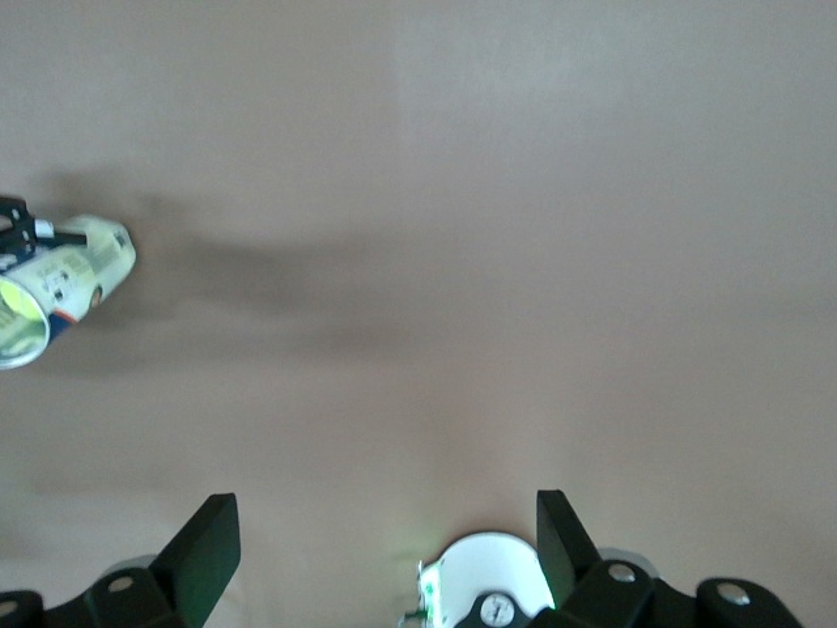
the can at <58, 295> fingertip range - 0.41m.
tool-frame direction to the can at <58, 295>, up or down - Up.
